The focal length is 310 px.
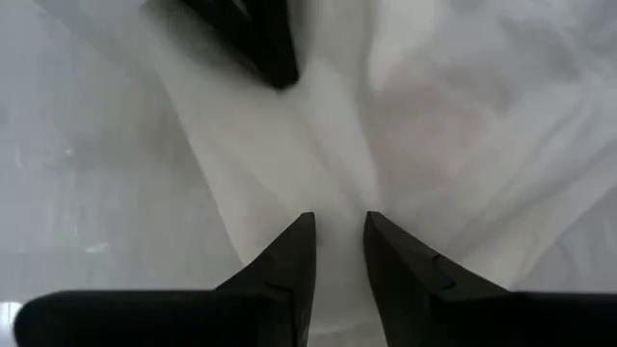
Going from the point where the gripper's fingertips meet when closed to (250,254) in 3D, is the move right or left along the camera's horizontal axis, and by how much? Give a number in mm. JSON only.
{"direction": "left", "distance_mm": 34}

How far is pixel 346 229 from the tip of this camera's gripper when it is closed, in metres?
0.008

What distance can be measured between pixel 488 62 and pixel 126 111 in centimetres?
15.5

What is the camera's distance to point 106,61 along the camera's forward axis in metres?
0.148

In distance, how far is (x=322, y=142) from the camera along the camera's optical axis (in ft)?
0.395

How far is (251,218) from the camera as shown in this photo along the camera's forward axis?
0.403 feet

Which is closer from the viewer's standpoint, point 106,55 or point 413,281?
point 413,281

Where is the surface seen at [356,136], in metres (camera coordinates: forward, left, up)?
(0.119, -0.018, 0.015)

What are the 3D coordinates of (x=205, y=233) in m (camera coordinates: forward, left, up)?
(0.129, 0.043, -0.024)

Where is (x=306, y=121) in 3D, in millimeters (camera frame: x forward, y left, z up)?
(123, 1, 21)

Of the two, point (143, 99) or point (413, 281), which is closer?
point (413, 281)

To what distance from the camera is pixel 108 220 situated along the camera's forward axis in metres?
0.136

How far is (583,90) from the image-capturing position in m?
0.117

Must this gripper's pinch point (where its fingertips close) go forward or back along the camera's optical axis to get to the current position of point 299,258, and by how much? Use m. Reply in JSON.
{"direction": "back", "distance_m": 0.038}

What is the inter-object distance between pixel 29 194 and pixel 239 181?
0.322ft

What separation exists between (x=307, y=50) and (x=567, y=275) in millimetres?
128

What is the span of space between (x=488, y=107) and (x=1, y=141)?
213 millimetres

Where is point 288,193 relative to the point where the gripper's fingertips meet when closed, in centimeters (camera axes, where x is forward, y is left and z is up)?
(1.2, 1.8, 1.1)

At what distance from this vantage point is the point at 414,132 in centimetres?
11.8

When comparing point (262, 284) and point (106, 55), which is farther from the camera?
point (106, 55)

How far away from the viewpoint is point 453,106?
0.387 ft

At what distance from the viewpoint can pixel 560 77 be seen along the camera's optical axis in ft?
0.387

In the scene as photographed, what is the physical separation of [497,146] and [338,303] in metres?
0.082

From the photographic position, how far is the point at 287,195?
0.398 ft

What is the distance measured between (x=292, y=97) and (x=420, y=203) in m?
0.064
